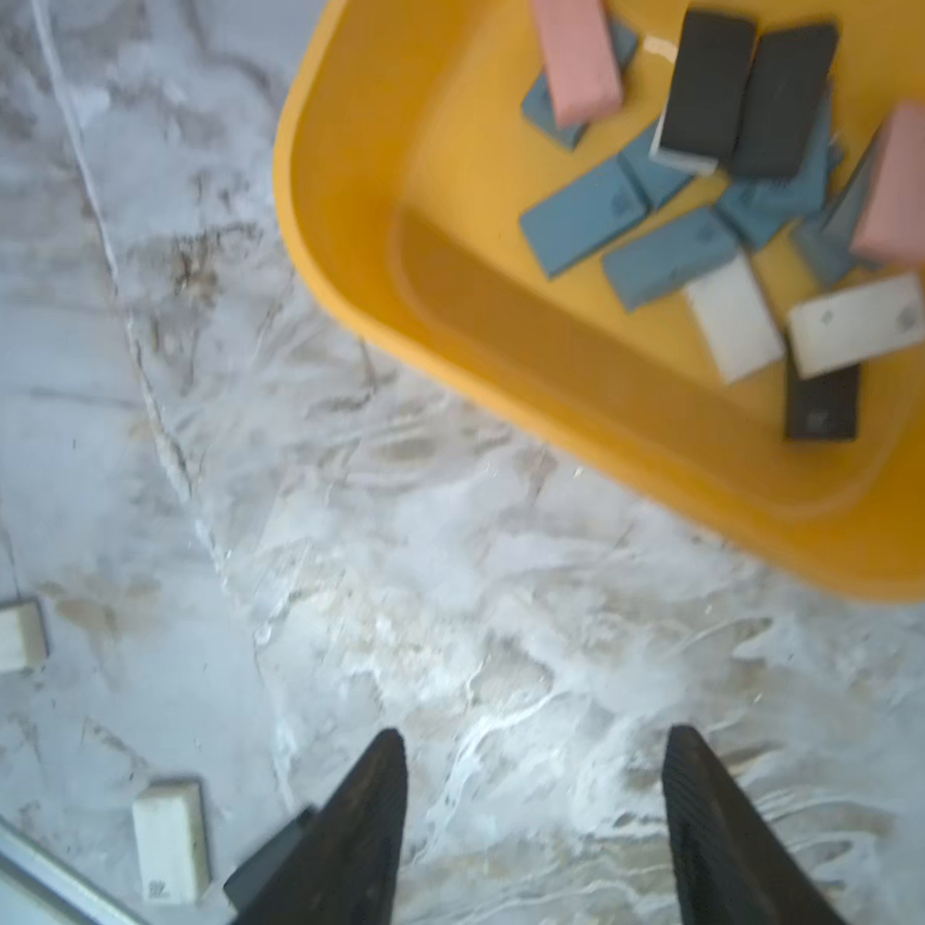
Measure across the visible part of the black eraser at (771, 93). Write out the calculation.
Real span: about 2.4 cm
Opposite edges: (745, 87), (818, 106)
Span in pixels = sqrt((818 - 745)^2 + (106 - 87)^2) = 75 px
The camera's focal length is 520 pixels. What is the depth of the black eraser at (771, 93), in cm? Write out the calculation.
Distance = focal length * real span / span in pixels = 520 * 2.4 / 75 = 16.6 cm
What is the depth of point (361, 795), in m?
0.076
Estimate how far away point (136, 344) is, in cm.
22.5
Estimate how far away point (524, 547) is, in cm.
22.0
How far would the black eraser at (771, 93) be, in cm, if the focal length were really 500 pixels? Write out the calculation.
Distance = focal length * real span / span in pixels = 500 * 2.4 / 75 = 16.0 cm
